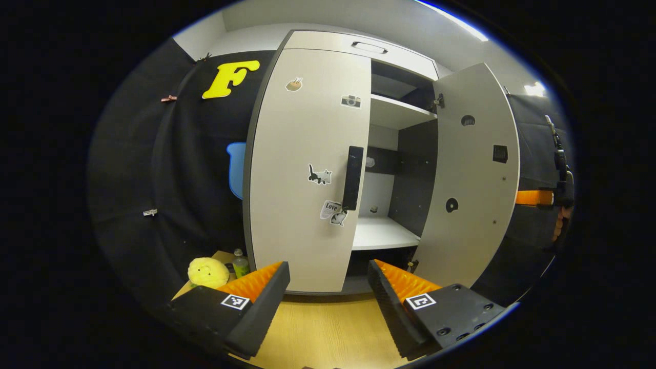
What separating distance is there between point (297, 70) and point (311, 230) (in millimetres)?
461

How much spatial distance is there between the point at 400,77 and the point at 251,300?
0.699 m

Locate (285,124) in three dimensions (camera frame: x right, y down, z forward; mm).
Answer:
(-92, -159, 331)

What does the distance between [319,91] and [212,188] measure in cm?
70.4

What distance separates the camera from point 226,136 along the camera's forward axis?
644mm

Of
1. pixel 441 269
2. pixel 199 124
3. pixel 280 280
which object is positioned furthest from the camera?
pixel 199 124

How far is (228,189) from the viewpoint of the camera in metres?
0.694

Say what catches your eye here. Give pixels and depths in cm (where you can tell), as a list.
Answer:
- black vertical handle (352, 177): 33.3 cm
- wooden floor (323, 333)
- white shelf (382, 233): 53.2 cm
- yellow plush toy (207, 271): 46.2 cm
- small bottle (239, 264): 51.4 cm

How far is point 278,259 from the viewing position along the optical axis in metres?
0.390

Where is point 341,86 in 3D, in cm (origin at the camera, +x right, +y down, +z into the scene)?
(3.5, -28.1, 32.9)

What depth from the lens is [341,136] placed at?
13.76 inches

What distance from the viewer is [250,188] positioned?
346 millimetres

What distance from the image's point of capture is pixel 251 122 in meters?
0.318

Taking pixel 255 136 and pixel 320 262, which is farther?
pixel 320 262

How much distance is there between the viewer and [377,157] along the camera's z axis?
2.182 ft

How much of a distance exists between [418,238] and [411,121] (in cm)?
47.5

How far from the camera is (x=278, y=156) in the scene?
13.46 inches
